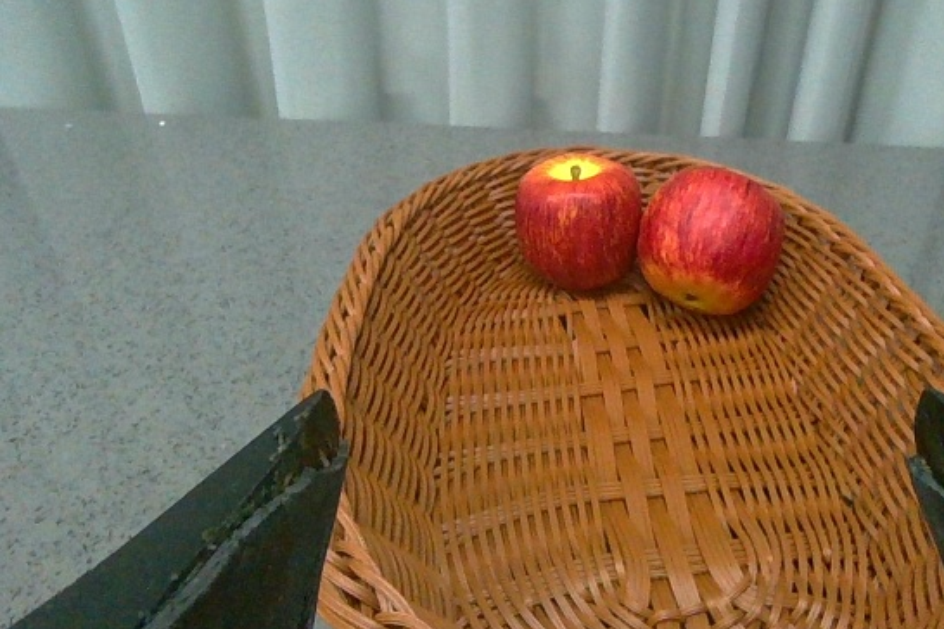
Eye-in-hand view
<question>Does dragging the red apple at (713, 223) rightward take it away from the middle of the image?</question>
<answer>Yes.</answer>
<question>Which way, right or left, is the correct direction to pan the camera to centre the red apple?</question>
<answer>Right.</answer>
